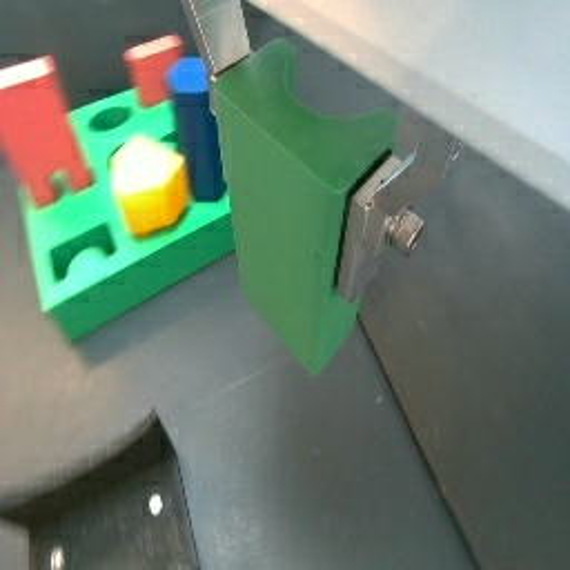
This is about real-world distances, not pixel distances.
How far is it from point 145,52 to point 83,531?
15.54 inches

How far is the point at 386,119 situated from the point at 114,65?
519 millimetres

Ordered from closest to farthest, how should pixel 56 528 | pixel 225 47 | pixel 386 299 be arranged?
pixel 225 47
pixel 56 528
pixel 386 299

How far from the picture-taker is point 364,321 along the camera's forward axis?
36.9cm

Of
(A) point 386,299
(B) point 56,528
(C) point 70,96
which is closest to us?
(B) point 56,528

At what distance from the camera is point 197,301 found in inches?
15.20

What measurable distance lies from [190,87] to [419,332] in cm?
26.9

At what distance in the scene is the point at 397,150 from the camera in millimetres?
102

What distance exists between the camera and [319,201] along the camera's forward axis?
0.109m

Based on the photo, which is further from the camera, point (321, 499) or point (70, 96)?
point (70, 96)

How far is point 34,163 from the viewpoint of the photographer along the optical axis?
1.142 feet

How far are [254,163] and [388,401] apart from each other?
27.1 cm

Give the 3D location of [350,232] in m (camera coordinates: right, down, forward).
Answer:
(0.024, -0.013, 0.114)

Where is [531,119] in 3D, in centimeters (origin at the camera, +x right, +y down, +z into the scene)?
(4.4, -2.2, 6.0)

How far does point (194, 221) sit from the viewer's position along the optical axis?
1.214ft

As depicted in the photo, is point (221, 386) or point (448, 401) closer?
point (448, 401)

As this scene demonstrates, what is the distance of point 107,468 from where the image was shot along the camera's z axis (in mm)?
263

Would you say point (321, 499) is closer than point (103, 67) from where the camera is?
Yes

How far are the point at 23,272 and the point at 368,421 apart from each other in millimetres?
400

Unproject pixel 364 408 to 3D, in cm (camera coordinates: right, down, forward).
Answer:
(8.3, 9.0, 33.7)

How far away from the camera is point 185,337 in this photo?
365 millimetres

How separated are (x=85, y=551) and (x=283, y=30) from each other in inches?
21.16

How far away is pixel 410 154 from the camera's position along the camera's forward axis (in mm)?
96
